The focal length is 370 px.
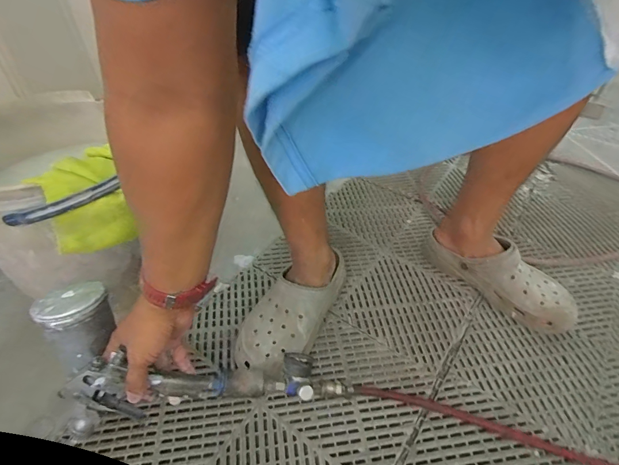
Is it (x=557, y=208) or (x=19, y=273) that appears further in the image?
(x=557, y=208)

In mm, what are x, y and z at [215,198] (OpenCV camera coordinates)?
(-85, -30, 335)

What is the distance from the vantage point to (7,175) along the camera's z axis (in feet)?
1.982

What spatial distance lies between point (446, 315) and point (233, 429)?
411 mm

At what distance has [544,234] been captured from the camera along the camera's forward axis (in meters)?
0.835

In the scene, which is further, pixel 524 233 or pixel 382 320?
pixel 524 233

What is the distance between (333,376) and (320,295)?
0.128m

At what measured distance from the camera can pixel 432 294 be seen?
2.334 feet

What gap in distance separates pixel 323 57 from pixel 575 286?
802 millimetres

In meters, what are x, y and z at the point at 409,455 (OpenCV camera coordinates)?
(0.137, 0.304, 0.504)

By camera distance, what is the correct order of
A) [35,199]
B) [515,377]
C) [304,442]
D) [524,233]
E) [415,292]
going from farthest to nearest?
[524,233] > [415,292] > [515,377] > [304,442] > [35,199]

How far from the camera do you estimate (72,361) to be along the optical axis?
44.2 cm

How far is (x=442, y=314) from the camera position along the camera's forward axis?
0.678 metres

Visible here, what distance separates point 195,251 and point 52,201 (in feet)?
0.671

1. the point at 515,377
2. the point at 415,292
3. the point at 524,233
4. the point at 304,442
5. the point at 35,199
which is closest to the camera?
the point at 35,199

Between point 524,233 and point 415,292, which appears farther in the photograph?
point 524,233

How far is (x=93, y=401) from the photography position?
0.446m

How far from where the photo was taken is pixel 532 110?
0.549 feet

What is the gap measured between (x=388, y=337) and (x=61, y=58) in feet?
2.698

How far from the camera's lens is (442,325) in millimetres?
662

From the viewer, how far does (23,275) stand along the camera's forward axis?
1.739 feet

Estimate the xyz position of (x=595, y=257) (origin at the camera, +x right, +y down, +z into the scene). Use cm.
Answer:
(60.0, 5.2, 77.5)

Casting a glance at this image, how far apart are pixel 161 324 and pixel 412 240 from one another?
0.571 metres
